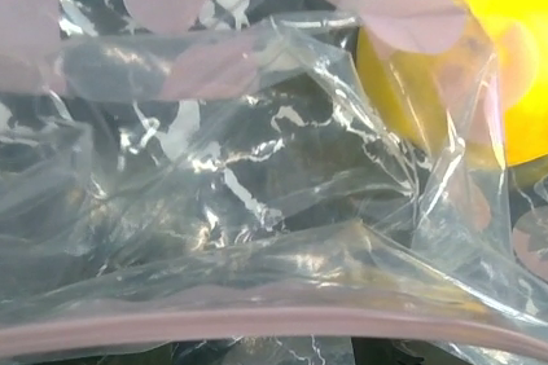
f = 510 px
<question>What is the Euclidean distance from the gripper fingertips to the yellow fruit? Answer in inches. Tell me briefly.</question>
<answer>About 5.2 inches.</answer>
